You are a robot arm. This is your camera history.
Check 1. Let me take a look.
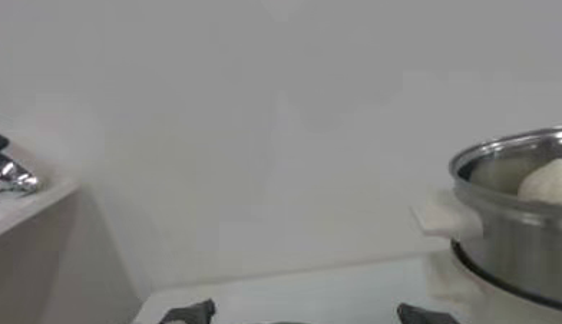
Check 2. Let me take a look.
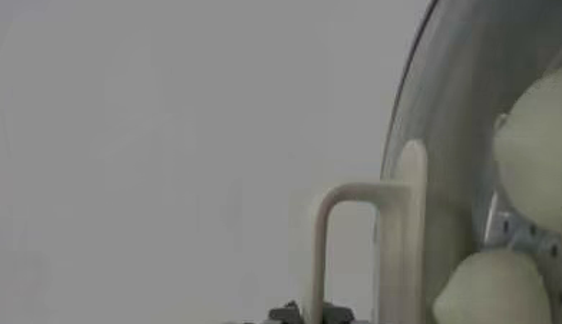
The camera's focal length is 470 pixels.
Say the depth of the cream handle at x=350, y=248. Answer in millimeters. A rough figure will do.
521 millimeters from the camera.
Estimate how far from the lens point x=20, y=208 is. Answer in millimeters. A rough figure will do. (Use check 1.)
About 601 millimeters.
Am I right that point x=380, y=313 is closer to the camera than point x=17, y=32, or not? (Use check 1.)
Yes.
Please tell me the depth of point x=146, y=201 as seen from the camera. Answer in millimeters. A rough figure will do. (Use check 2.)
Roughly 518 millimeters from the viewpoint.
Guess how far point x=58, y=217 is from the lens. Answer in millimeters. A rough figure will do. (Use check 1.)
That's 768 millimeters.
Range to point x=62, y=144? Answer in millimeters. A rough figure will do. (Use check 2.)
The depth is 523 millimeters.
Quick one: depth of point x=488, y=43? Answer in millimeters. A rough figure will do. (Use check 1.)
Roughly 680 millimeters from the viewpoint.
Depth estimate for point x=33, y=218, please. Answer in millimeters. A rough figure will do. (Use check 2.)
It's 511 millimeters away.
